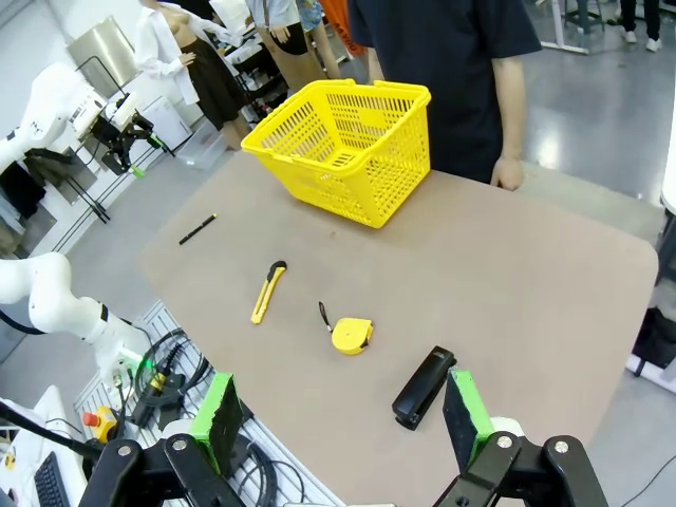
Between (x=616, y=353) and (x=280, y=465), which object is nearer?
(x=616, y=353)

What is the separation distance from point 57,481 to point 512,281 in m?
1.217

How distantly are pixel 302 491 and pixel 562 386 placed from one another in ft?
1.597

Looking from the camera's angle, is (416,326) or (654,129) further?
(654,129)

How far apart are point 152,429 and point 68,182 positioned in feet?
11.984

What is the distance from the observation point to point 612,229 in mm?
535

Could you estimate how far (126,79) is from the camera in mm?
3304

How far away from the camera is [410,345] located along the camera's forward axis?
0.569 m

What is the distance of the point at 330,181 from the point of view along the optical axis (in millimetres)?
660

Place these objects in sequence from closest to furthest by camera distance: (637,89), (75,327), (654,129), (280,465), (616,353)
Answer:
(616,353), (280,465), (75,327), (654,129), (637,89)

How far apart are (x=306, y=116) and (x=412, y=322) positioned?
22.12 inches

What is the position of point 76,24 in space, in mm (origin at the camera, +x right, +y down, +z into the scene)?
(-2669, -2416, 2683)

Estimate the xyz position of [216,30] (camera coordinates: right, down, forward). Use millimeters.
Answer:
(-810, -1536, 2126)

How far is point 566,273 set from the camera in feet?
1.741

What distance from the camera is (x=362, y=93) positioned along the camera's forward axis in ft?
2.504

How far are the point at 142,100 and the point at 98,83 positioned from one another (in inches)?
21.66

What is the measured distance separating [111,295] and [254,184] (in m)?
2.315

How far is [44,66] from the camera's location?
104.37 inches

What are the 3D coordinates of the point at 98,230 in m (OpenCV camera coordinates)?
(-2.561, -0.330, 3.535)

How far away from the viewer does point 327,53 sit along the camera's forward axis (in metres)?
2.542

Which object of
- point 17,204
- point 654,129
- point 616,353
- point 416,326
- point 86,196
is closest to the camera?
point 616,353

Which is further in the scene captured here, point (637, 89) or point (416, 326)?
point (637, 89)

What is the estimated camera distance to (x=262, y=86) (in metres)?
2.906
